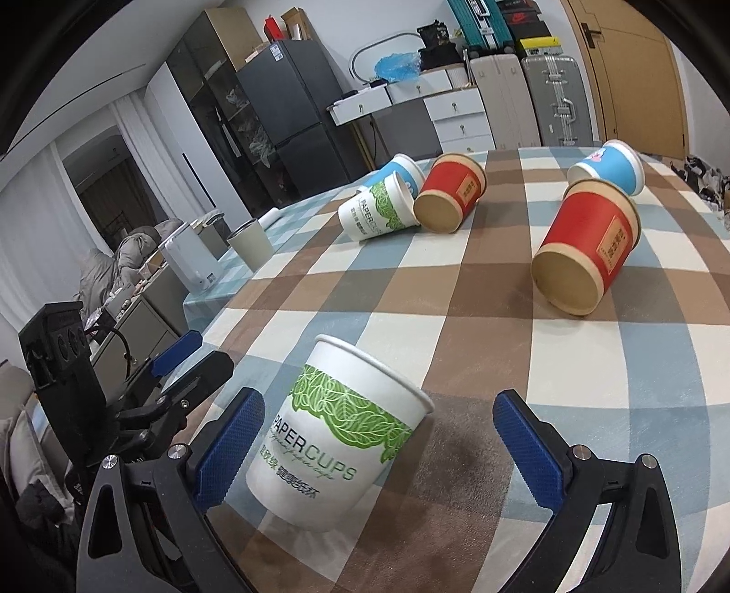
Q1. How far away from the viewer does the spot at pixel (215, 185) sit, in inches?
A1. approx. 101.2 inches

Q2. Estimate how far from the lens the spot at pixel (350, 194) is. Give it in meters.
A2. approx. 0.556 meters

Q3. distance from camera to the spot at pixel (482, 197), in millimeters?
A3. approx. 325 millimeters

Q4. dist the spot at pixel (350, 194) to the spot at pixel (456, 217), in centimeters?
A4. approx. 35.8 centimeters

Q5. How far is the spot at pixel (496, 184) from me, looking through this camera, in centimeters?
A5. approx. 34.3 centimeters

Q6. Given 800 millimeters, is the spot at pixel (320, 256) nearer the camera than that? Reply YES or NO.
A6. YES

